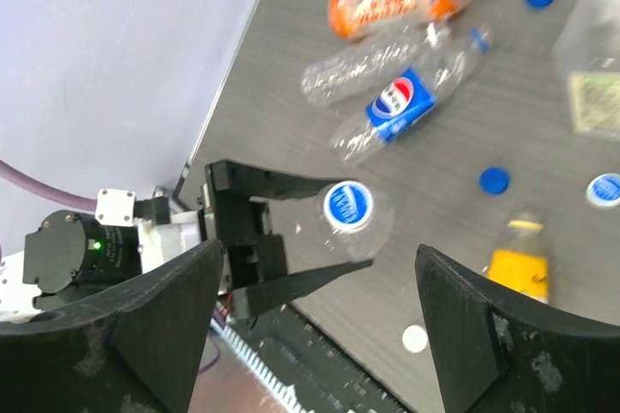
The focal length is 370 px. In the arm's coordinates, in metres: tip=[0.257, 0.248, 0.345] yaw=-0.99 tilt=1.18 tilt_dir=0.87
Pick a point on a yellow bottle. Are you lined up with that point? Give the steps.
Yellow bottle: pixel (518, 266)
Going straight down, the gripper lands at: (490, 274)
Error right in the image ≈ 0.036 m
Error up in the image ≈ 0.005 m
Image right, in the arm's axes = (cos(yaw), sin(yaw)) = (cos(-0.99), sin(-0.99)) = (0.549, -0.836)
Image up, in the arm's axes = (-sin(yaw), cos(yaw)) = (0.836, 0.549)
Move = error right · image right + error up · image up = 0.036 · (0.549, -0.836) + 0.005 · (0.836, 0.549) = (0.024, -0.027) m
Goal = tip + move = (0.257, 0.248) + (0.024, -0.027) = (0.281, 0.221) m
Length of the move = √(0.024² + (-0.027)²) = 0.036 m
Lined up (within 0.02 m)? 0.036 ≥ 0.02, so no
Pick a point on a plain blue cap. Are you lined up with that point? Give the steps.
Plain blue cap: pixel (495, 176)
Going straight down, the gripper lands at: (490, 274)
Error right in the image ≈ 0.018 m
Error up in the image ≈ 0.107 m
Image right, in the arm's axes = (cos(yaw), sin(yaw)) = (cos(-0.99), sin(-0.99)) = (0.549, -0.836)
Image up, in the arm's axes = (-sin(yaw), cos(yaw)) = (0.836, 0.549)
Move = error right · image right + error up · image up = 0.018 · (0.549, -0.836) + 0.107 · (0.836, 0.549) = (0.099, 0.044) m
Goal = tip + move = (0.257, 0.248) + (0.099, 0.044) = (0.356, 0.292) m
Length of the move = √(0.099² + 0.044²) = 0.108 m
Lined up (within 0.02 m)? 0.108 ≥ 0.02, so no
